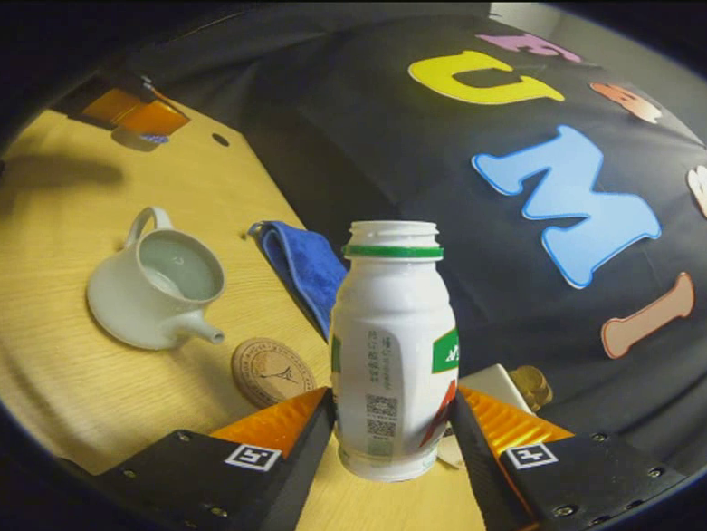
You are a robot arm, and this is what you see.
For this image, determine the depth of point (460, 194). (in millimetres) 488 millimetres from the camera.
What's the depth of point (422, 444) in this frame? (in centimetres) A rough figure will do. 11 centimetres or so.
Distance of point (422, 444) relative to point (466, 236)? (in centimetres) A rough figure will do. Around 45 centimetres.
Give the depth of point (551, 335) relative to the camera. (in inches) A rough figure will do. Roughly 17 inches from the viewpoint.
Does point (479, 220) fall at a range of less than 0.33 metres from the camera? no
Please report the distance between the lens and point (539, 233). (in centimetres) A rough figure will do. About 44 centimetres.
